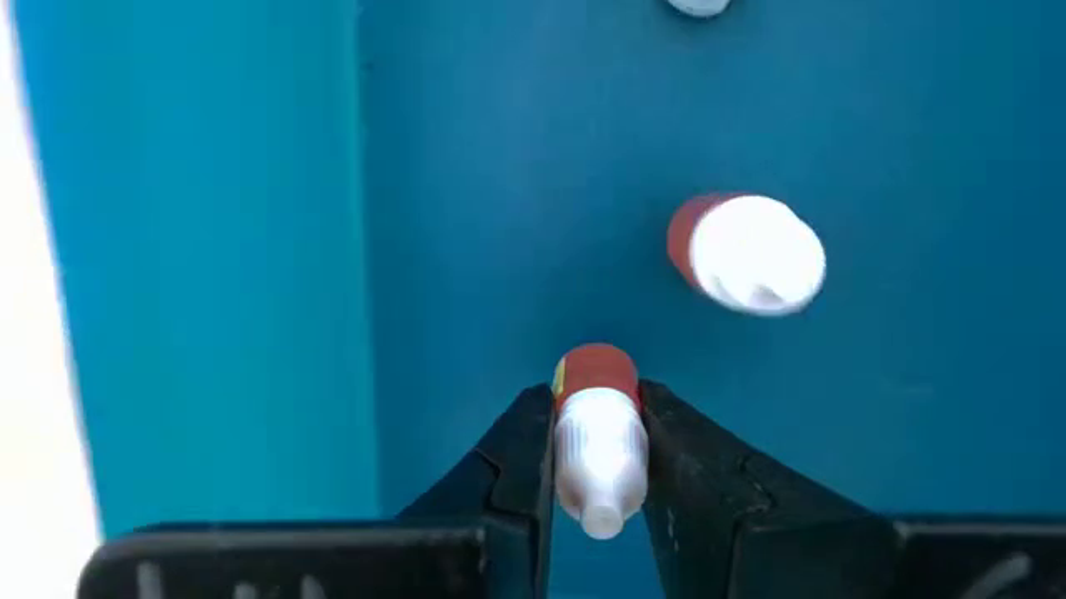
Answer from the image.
The white cap located at [752, 252] — how wide is it in reality? Use cm. No need to be exact.
2
